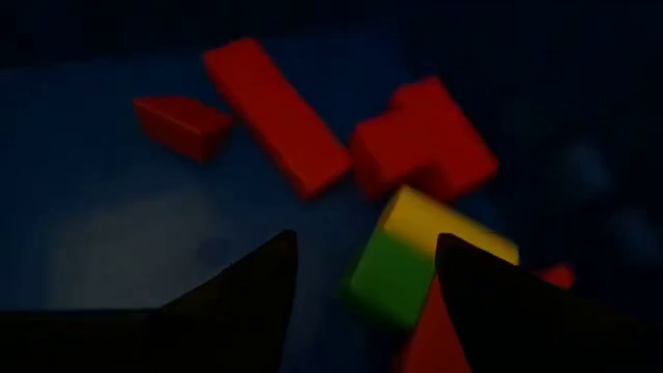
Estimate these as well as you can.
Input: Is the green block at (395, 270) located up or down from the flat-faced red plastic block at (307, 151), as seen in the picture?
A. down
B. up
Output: A
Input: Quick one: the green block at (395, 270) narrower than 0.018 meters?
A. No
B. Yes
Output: A
